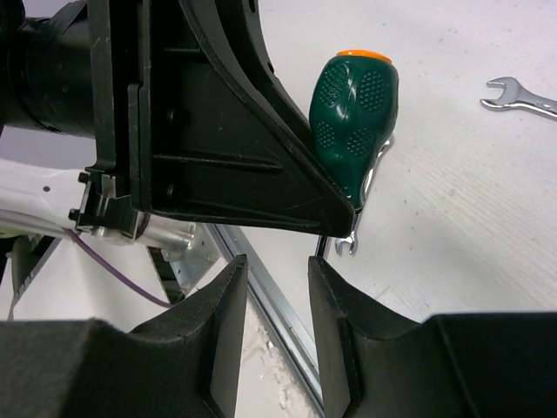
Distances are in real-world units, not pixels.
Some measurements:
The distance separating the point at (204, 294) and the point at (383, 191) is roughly 30.1 centimetres.
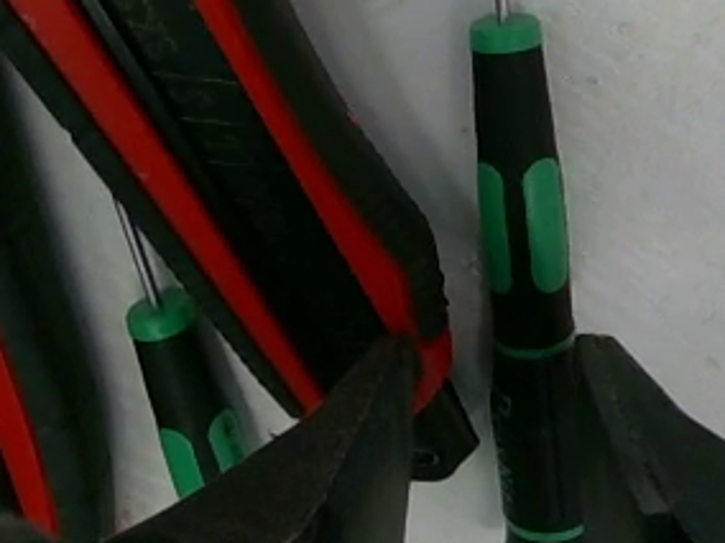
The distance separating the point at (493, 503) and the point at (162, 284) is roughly 7.1 centimetres.
